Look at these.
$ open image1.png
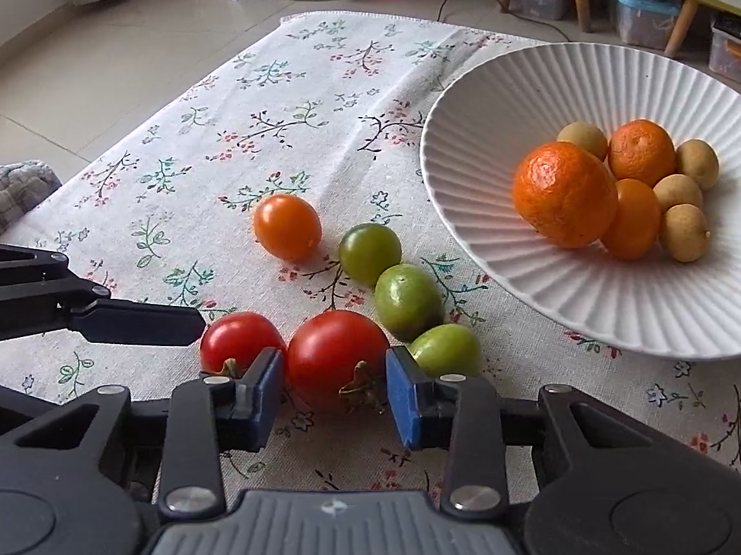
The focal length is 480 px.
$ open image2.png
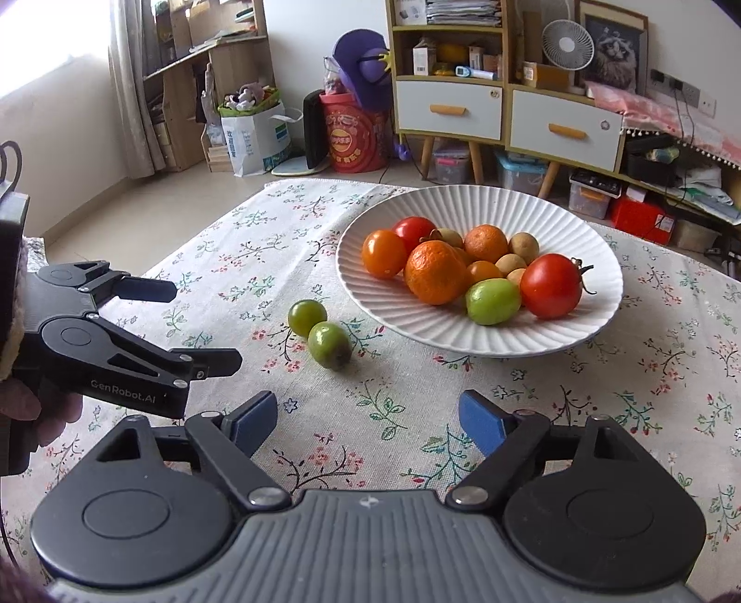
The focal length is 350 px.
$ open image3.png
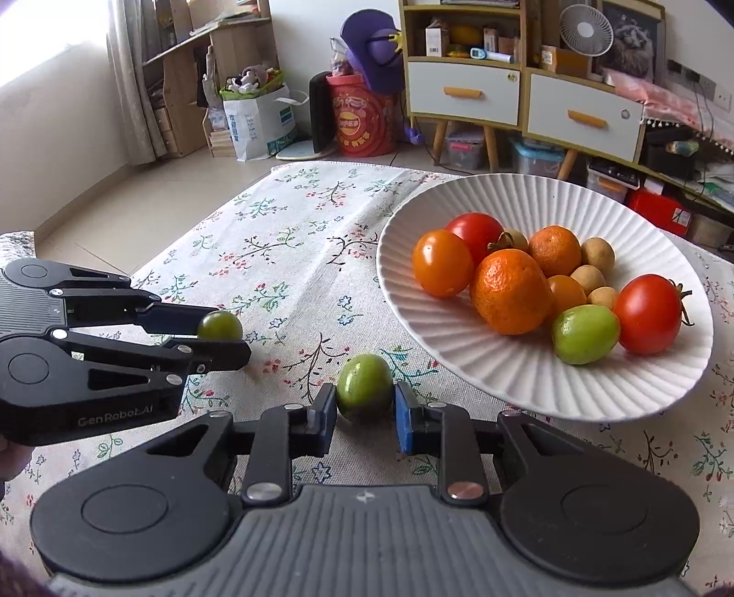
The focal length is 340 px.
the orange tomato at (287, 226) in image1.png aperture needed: 3.7 centimeters.
